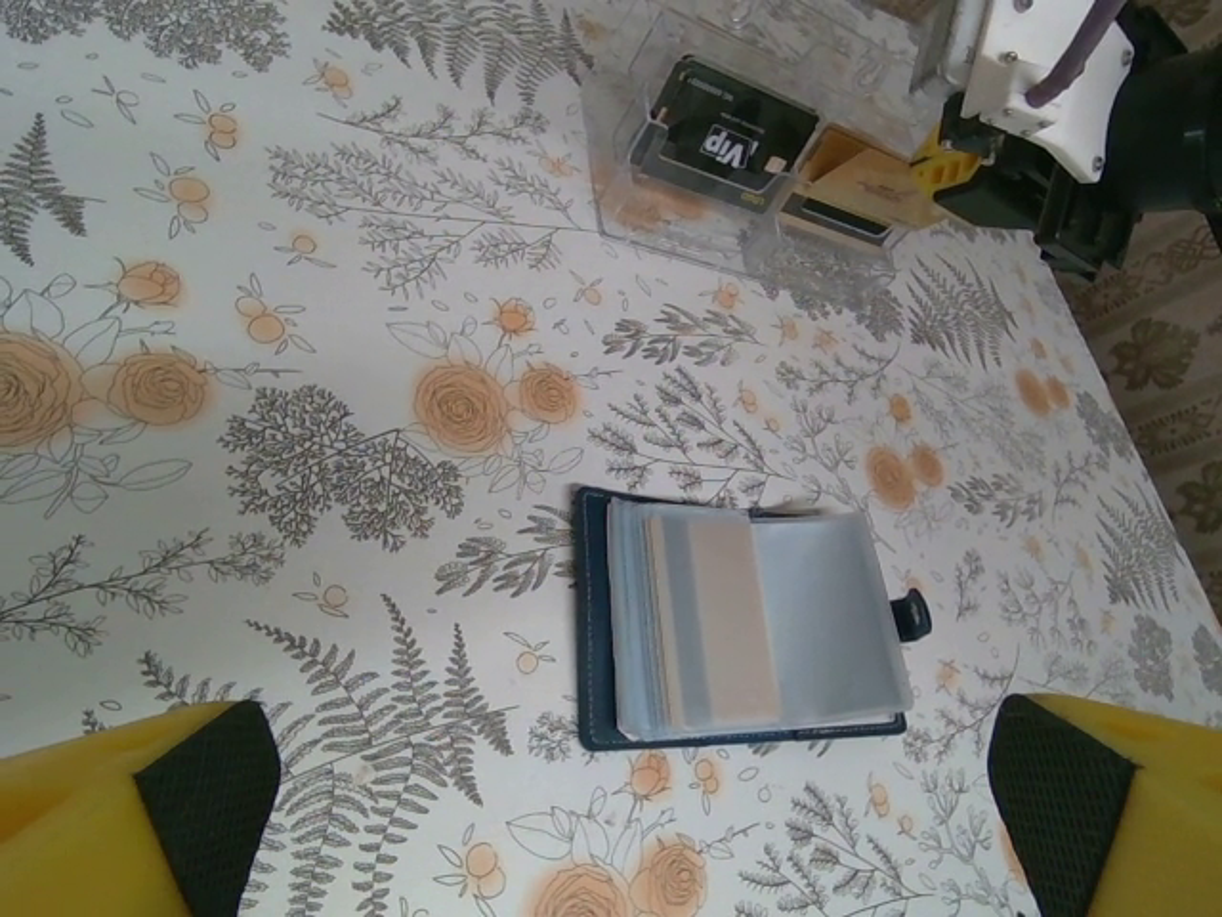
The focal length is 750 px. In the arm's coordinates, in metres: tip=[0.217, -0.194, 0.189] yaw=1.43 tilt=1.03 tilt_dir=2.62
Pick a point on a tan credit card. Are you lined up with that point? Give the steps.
Tan credit card: pixel (720, 608)
Going straight down, the gripper lands at: (327, 795)
Error right in the picture ≈ 0.146 m
Error up in the picture ≈ 0.075 m
Picture right, in the arm's axes = (cos(yaw), sin(yaw)) = (cos(1.43), sin(1.43)) = (0.140, 0.990)
Picture up, in the arm's axes = (-sin(yaw), cos(yaw)) = (-0.990, 0.140)
Move = error right · picture right + error up · picture up = 0.146 · (0.140, 0.990) + 0.075 · (-0.990, 0.140) = (-0.054, 0.155) m
Target = tip + move = (0.217, -0.194) + (-0.054, 0.155) = (0.163, -0.039) m
Distance to move = √((-0.054)² + 0.155²) = 0.164 m
Lined up (within 0.02 m)? 0.164 ≥ 0.02, so no
